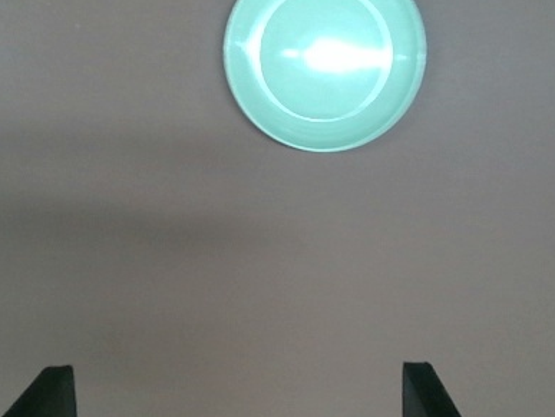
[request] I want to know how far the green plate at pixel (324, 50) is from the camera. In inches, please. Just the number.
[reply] 22.1
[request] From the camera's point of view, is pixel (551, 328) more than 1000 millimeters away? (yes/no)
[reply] no
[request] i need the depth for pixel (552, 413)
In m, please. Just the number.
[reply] 0.646
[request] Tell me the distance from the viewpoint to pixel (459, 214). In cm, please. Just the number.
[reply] 59.9
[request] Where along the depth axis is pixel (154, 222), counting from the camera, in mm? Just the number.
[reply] 604
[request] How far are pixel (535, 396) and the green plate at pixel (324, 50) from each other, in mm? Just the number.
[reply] 455
